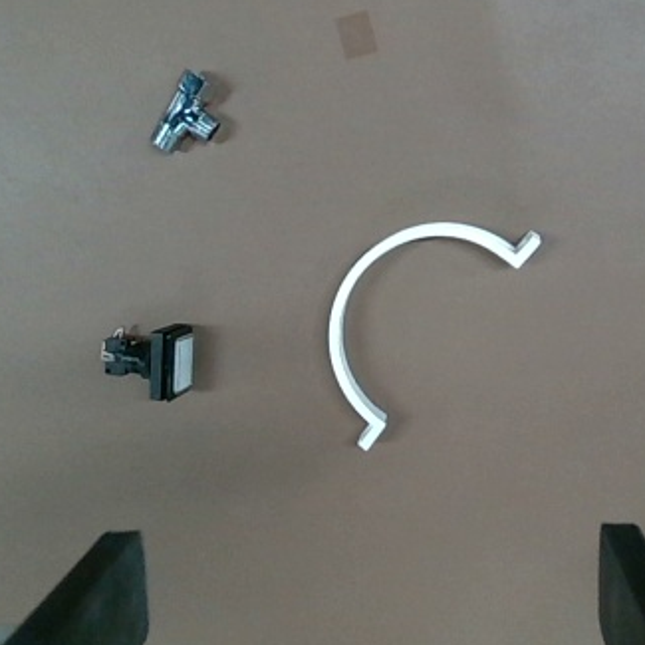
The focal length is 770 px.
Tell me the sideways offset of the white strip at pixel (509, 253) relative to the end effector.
right by 0.069m
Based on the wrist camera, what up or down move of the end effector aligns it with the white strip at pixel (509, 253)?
up by 0.029m
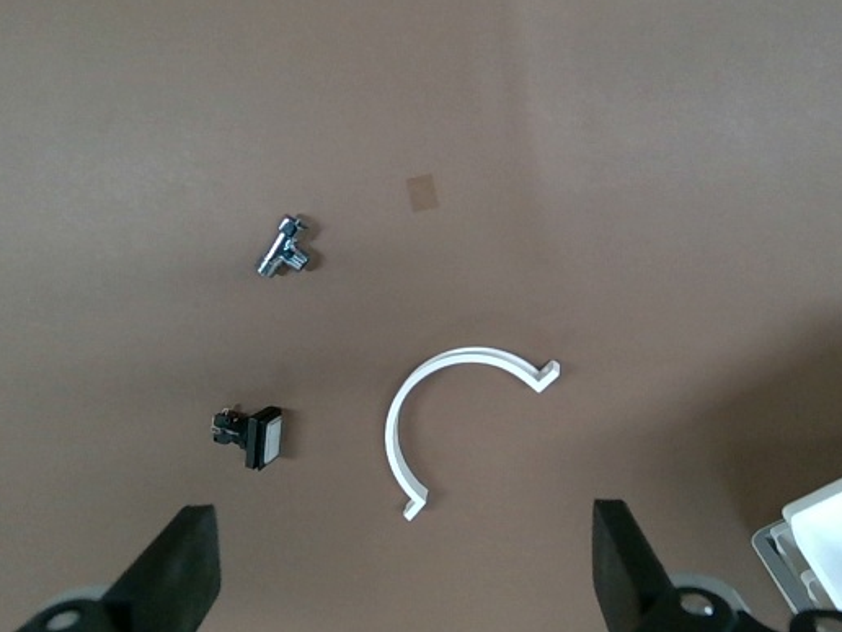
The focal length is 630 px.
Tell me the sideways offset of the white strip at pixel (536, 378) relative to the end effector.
right by 0.086m
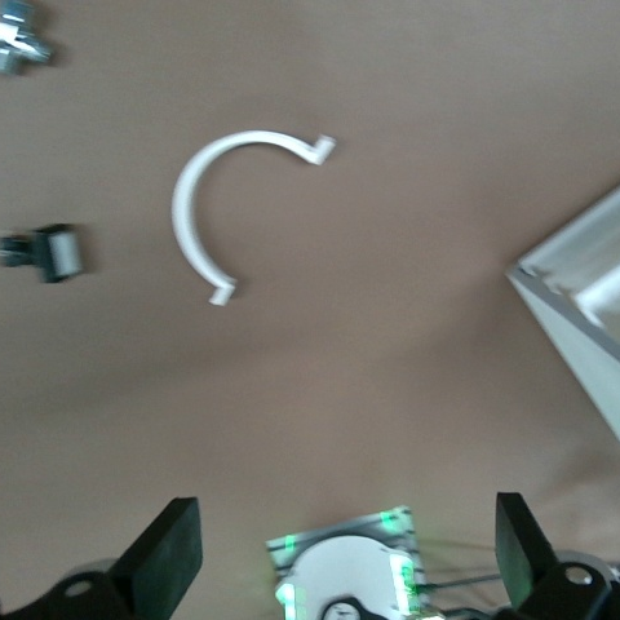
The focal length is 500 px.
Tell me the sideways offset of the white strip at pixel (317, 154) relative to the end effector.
left by 0.052m
